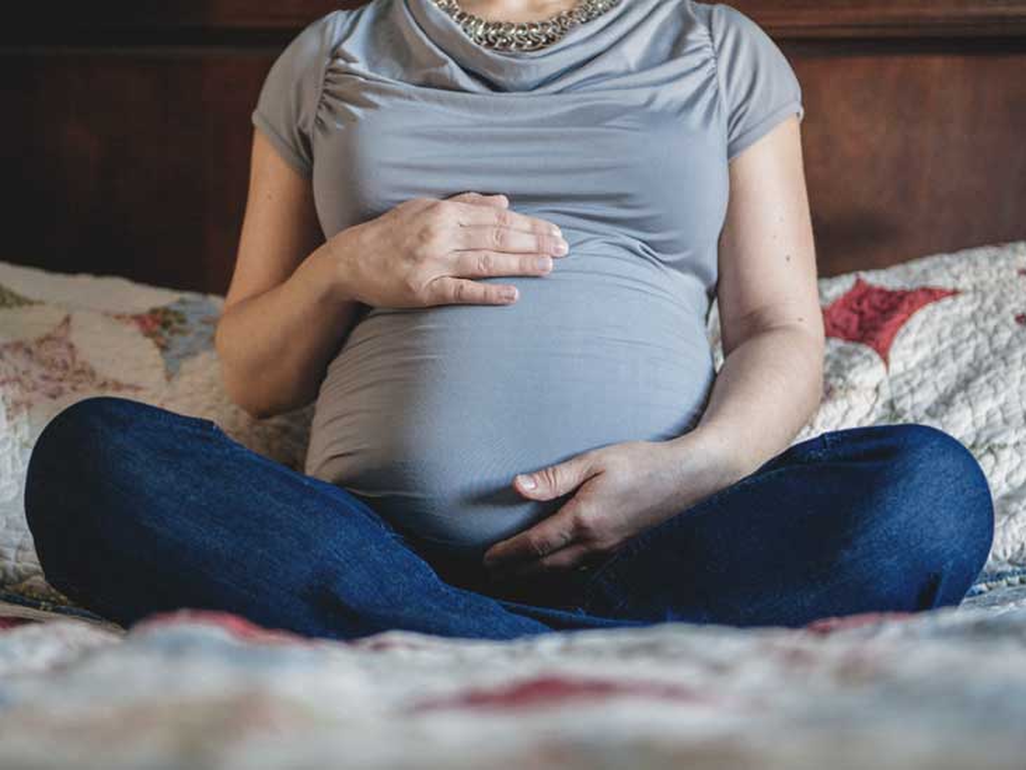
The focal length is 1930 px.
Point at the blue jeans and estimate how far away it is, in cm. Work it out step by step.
Pixel: (376, 578)
Edges: (32, 529), (986, 550)
Span in pixels = sqrt((986 - 32)**2 + (550 - 529)**2) = 954 px
Real span ~ 78.0 cm
Distance = focal length * real span / span in pixels = 1930 * 78.0 / 954 = 157.8 cm
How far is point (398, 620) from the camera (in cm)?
152.8
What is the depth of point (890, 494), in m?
1.558
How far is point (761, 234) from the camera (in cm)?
190.5
